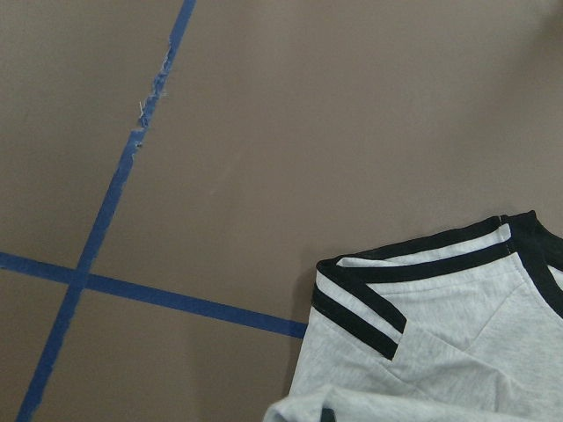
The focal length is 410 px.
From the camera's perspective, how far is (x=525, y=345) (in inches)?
11.49

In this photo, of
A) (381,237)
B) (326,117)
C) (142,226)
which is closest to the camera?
(142,226)

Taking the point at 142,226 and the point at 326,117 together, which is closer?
the point at 142,226

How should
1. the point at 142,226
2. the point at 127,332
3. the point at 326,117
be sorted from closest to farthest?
the point at 127,332
the point at 142,226
the point at 326,117

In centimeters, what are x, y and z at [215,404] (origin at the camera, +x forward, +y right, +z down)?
(25.2, -4.1, 11.8)

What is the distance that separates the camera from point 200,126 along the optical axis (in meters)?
0.314

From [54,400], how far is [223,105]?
23.0cm

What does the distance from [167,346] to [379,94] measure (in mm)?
257

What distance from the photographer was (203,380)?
0.256 m

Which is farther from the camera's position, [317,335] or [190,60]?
[190,60]

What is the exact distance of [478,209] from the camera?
12.75 inches

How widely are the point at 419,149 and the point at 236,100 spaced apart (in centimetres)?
15.3

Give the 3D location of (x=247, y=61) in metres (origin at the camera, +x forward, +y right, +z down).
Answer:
(0.341, -0.029, -0.127)

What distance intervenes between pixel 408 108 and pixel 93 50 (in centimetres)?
26.1

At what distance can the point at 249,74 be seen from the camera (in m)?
0.336

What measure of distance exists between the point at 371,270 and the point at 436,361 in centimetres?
7.3

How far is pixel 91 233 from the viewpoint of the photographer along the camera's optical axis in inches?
10.88

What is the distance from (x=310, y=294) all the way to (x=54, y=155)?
206 mm

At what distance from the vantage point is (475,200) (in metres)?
0.326

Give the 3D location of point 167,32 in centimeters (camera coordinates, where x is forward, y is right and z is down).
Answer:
(34.0, -9.5, -15.1)

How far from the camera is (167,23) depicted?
0.342 metres

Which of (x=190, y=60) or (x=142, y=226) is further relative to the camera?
(x=190, y=60)

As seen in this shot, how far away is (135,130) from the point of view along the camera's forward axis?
306 millimetres
